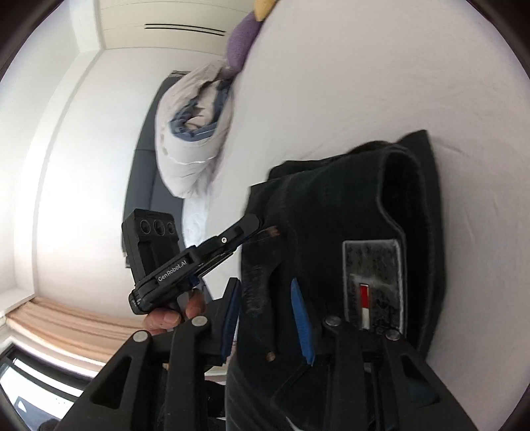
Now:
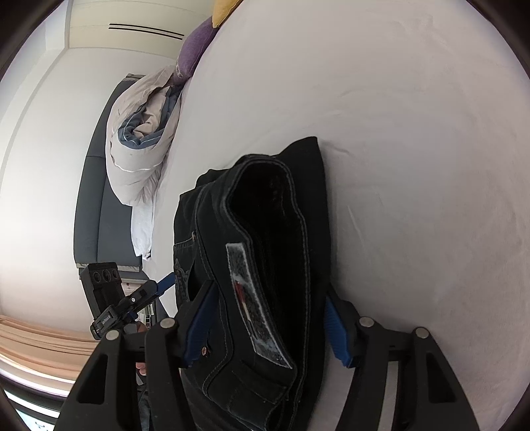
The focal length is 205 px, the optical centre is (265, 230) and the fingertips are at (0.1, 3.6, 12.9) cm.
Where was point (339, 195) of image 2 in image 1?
[451, 197]
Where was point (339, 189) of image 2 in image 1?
[451, 190]
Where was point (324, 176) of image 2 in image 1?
[437, 175]
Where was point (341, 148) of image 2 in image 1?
[451, 144]
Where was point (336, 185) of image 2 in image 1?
[448, 185]
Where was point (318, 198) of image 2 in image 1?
[436, 199]
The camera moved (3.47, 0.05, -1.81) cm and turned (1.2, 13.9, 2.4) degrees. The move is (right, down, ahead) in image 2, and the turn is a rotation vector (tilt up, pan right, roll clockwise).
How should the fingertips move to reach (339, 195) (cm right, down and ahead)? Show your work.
Same point in image 1: (451, 197)
Lens distortion: too large to triangulate
Estimated depth: about 11.1 cm
Right of the camera: about 4.2 cm
Down from the camera: about -2.0 cm
From the fingertips = (right, down, depth) - fingertips = (4.2, -2.0, 11.1) - (0.1, 3.6, 12.9) = (4.1, -5.6, -1.8) cm
Between the fingers? no
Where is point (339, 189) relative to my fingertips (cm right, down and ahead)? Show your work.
Same point in image 1: (451, 190)
Lens distortion: too large to triangulate
Estimated depth: about 11.1 cm
Right of the camera: about 4.3 cm
Down from the camera: about -2.3 cm
From the fingertips = (right, down, depth) - fingertips = (4.3, -2.3, 11.1) - (0.1, 3.6, 12.9) = (4.2, -5.9, -1.8) cm
Between the fingers? no
